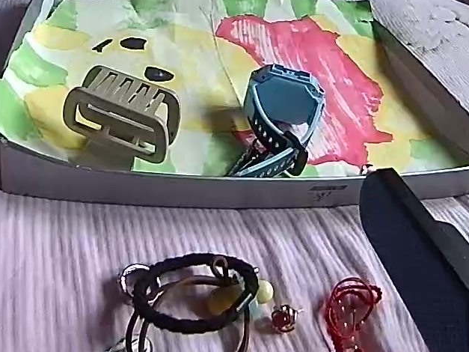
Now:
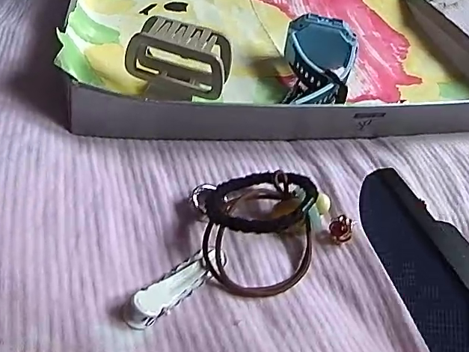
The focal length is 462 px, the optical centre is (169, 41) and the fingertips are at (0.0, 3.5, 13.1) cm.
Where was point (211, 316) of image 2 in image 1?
out of view
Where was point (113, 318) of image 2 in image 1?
out of view
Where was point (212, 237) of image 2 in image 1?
[137, 326]
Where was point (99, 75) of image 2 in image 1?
[38, 125]
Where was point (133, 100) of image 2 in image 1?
[65, 166]
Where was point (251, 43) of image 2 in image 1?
[210, 89]
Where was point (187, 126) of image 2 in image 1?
[125, 193]
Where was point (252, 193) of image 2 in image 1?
[189, 278]
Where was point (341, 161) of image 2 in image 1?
[293, 236]
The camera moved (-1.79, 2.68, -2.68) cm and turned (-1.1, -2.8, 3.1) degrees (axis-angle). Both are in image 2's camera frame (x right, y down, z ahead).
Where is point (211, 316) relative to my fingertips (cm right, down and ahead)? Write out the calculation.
Same point in image 1: out of view, so can't triangulate
Estimated depth: about 16.0 cm
Right of the camera: about 1.7 cm
Down from the camera: about 10.9 cm
From the fingertips = (right, down, depth) - fingertips = (1.7, 10.9, 16.0) - (0.0, 3.5, 13.1) = (1.7, 7.4, 2.9) cm
Between the fingers? no
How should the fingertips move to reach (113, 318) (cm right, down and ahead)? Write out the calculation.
Same point in image 1: out of view, so can't triangulate
Estimated depth: about 15.1 cm
Right of the camera: about -2.1 cm
Down from the camera: about 10.5 cm
From the fingertips = (right, down, depth) - fingertips = (-2.1, 10.5, 15.1) - (0.0, 3.5, 13.1) = (-2.1, 7.0, 2.0) cm
Between the fingers? no
